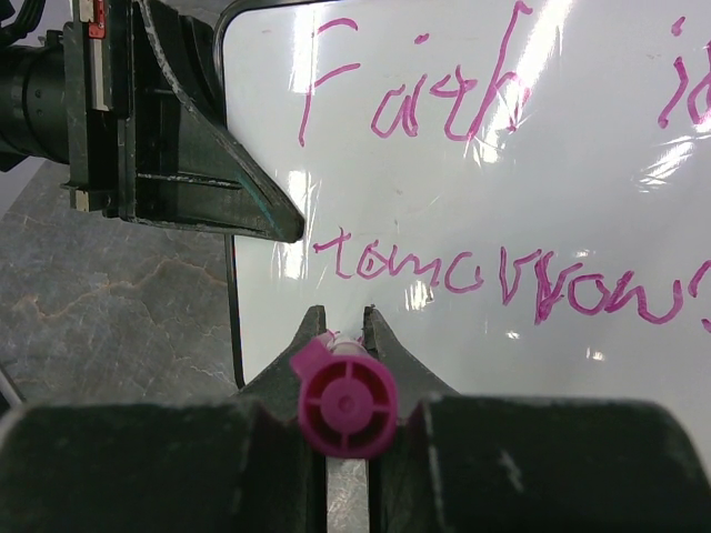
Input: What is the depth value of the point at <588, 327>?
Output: 6.8 inches
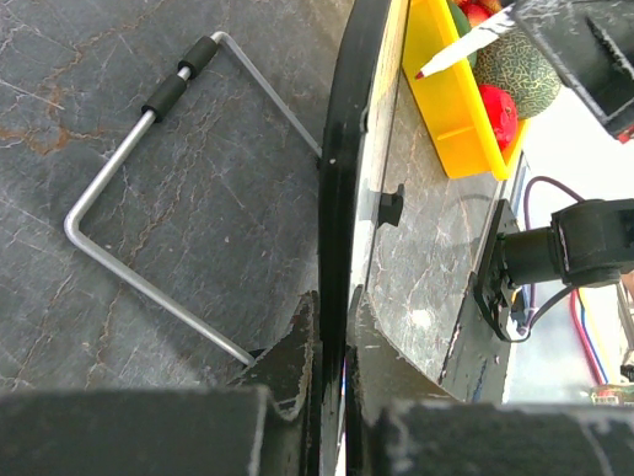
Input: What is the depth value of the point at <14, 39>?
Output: 7.3 inches
